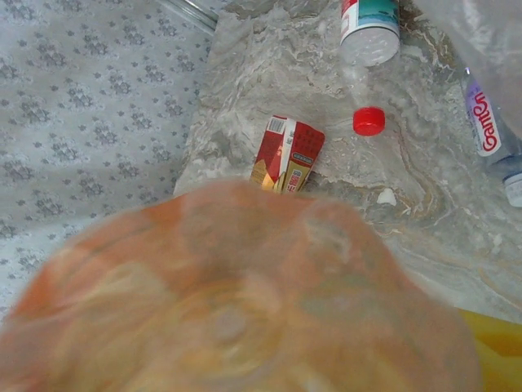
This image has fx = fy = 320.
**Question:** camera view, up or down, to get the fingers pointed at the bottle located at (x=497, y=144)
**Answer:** Up

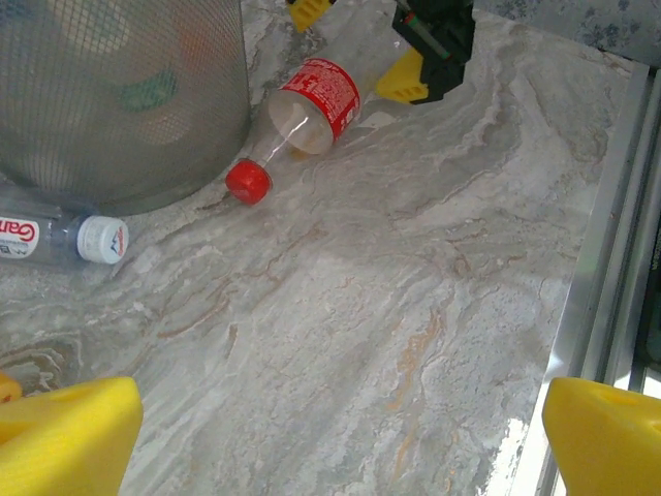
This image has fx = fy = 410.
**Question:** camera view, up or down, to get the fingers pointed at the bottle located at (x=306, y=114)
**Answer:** Up

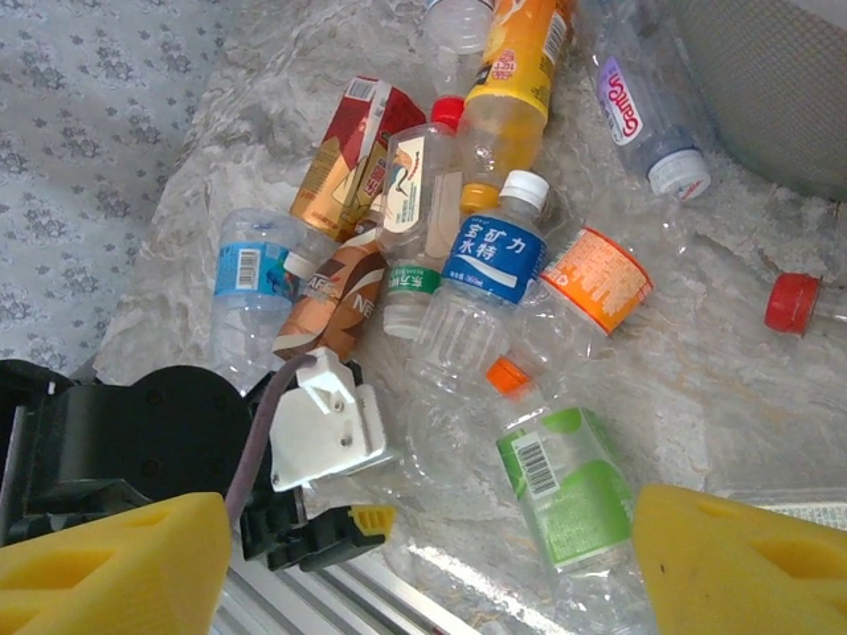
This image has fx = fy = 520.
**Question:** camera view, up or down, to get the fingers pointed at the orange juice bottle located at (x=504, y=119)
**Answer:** Up

